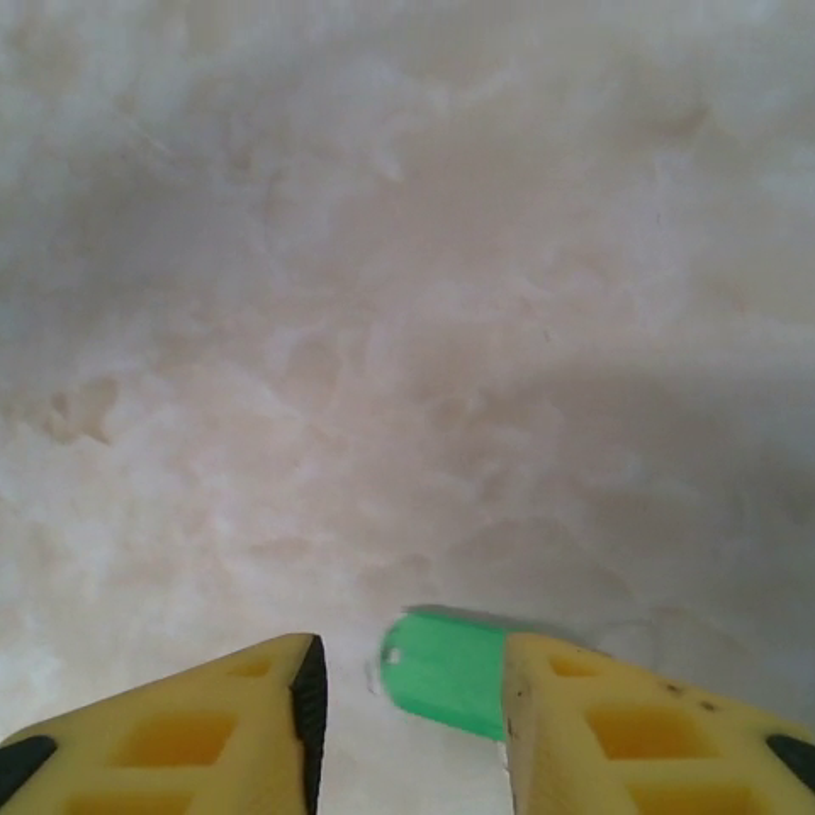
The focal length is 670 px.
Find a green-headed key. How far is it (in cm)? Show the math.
Pixel: (447, 673)
Opposite edges: (434, 721), (461, 616)
Size in the image = sqrt((461 - 434)^2 + (721 - 616)^2) = 108 px
True size: about 2.4 cm
Distance = focal length * true size / size in the image = 670 * 2.4 / 108 = 14.9 cm
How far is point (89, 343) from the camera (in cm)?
26.0
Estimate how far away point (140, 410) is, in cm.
23.3
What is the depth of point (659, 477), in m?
0.142
